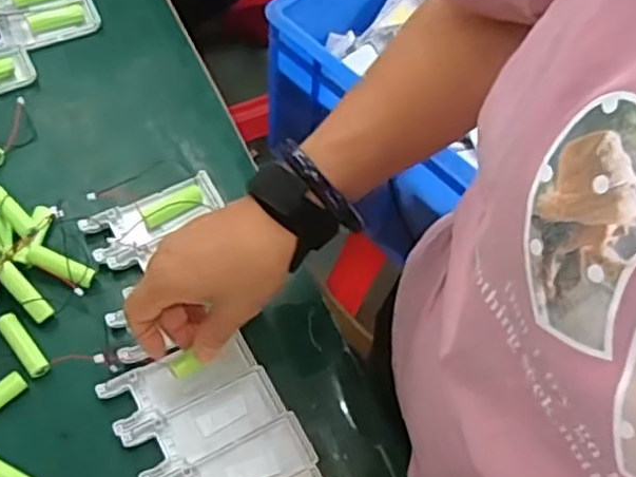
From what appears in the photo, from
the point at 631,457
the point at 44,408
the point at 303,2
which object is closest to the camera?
the point at 631,457

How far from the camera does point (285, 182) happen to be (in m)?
0.378

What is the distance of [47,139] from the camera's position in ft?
1.886

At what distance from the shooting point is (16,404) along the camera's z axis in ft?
1.497

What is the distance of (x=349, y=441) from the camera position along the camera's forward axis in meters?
0.462

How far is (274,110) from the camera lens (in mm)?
858

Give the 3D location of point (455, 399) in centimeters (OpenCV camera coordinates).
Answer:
(6.3, 7.5, 31.1)

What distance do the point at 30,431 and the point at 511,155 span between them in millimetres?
370

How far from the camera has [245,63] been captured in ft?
6.301

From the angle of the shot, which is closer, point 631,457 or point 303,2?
point 631,457

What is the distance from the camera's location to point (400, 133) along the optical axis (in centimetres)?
38.5

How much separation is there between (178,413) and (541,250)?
1.031ft

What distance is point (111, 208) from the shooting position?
528 millimetres

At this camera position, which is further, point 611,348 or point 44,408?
point 44,408

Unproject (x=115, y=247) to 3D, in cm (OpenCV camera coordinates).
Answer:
(-15.3, 0.8, 51.3)

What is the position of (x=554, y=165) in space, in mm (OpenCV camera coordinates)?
(73, -22, 216)

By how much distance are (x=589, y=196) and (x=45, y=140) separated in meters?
0.485

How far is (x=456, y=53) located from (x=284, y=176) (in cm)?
11.2

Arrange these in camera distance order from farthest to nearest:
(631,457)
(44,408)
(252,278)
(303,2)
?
(303,2) → (44,408) → (252,278) → (631,457)

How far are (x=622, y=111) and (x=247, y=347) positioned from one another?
331 millimetres

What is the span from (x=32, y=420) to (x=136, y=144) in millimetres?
244

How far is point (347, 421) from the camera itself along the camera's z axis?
470mm
